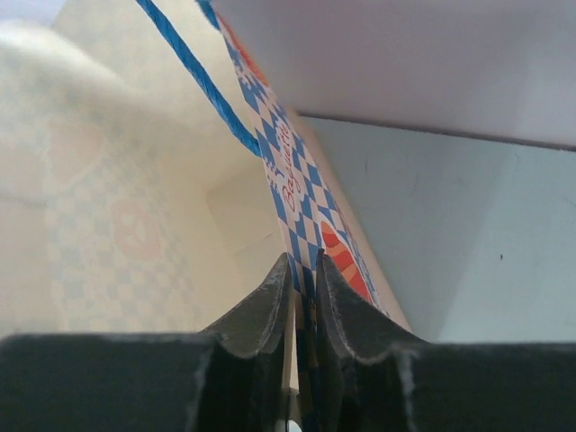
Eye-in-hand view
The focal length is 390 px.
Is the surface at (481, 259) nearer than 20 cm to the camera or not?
no
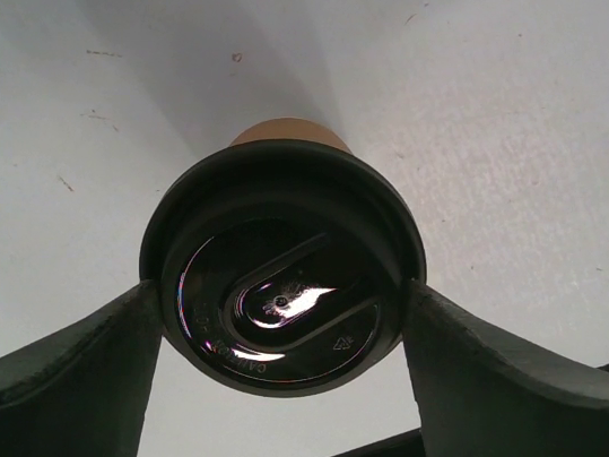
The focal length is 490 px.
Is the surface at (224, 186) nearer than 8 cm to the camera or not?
no
